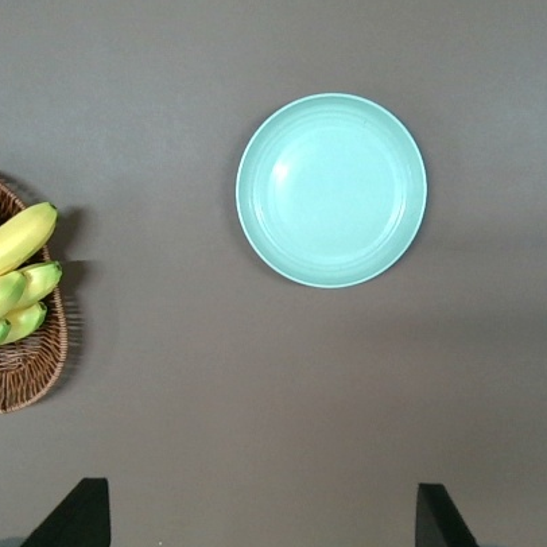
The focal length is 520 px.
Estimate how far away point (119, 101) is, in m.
0.546
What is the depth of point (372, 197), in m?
0.565
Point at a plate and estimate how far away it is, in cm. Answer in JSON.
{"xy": [333, 178], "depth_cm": 56.2}
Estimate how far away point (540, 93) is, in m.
0.544
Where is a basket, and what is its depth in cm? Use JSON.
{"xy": [3, 380], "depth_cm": 61.1}
